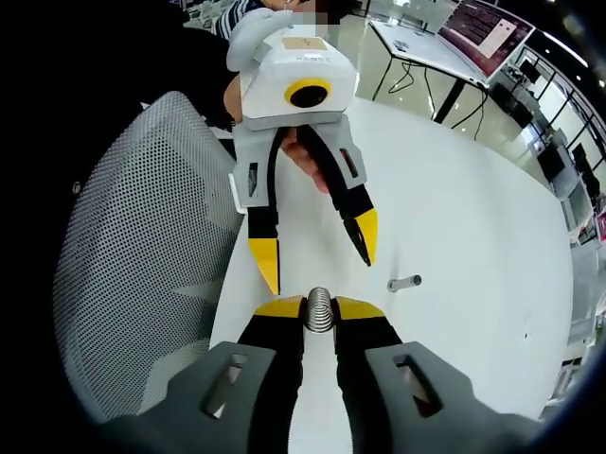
Question: Seen from the camera, which is farther off, the spot at pixel (141, 267) or the spot at pixel (330, 269)?
Answer: the spot at pixel (330, 269)

Question: Depth of the spot at pixel (267, 209) from the viewer?
Answer: about 139 mm

Question: The spot at pixel (276, 139) — depth?
Answer: about 143 mm

Question: Estimate the true distance between the spot at pixel (445, 315) and the spot at pixel (331, 323).
Answer: about 235 mm

Question: What's the distance from my viewpoint to the spot at pixel (331, 323)?
Answer: about 95 mm

Question: How far away does the spot at pixel (445, 315) sit from the point where this was shot?
Answer: about 216 mm

Question: Say the depth of the spot at pixel (472, 190).
Answer: about 321 mm

